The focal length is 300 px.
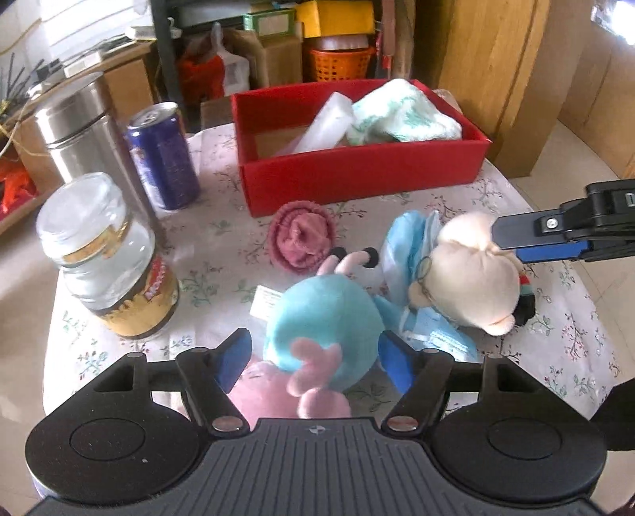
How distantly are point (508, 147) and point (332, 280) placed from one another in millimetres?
794

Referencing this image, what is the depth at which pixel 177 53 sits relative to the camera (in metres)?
0.529

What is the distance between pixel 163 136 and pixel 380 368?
27.6cm

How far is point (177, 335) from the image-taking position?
0.730 ft

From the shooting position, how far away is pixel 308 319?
16.0 centimetres

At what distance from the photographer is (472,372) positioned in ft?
0.277

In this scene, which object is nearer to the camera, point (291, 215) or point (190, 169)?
point (291, 215)

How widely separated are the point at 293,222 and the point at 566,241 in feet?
0.620

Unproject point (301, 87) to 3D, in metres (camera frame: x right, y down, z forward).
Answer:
(-0.022, -0.246, 0.353)

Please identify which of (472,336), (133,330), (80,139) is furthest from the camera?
(472,336)

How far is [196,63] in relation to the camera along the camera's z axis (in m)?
0.551

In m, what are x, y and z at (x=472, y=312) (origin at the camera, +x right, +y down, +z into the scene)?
(0.110, 0.031, 0.189)

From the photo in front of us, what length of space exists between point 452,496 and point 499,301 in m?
0.183

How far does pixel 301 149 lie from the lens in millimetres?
278

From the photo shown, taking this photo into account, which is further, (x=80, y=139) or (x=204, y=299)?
(x=204, y=299)

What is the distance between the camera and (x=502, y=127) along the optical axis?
2.046 feet

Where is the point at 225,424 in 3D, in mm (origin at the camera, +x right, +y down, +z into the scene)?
(-21, 36, 60)

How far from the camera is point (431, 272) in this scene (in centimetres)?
21.1

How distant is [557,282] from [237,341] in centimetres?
34.5

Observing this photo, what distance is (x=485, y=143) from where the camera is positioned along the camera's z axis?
0.921 ft

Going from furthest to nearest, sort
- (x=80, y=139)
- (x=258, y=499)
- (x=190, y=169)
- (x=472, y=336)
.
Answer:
(x=190, y=169) → (x=472, y=336) → (x=80, y=139) → (x=258, y=499)

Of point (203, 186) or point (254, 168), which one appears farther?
point (203, 186)

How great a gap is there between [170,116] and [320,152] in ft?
0.479
